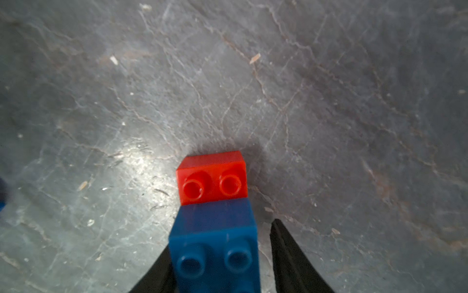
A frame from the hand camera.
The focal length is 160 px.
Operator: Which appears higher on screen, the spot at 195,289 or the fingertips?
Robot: The fingertips are higher in the photo.
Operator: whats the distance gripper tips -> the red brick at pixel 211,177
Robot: That's about 4.2 centimeters.
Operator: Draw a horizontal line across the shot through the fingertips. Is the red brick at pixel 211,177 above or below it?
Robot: The red brick at pixel 211,177 appears above the fingertips in the shot.
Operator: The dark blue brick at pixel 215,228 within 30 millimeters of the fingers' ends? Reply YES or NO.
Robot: NO
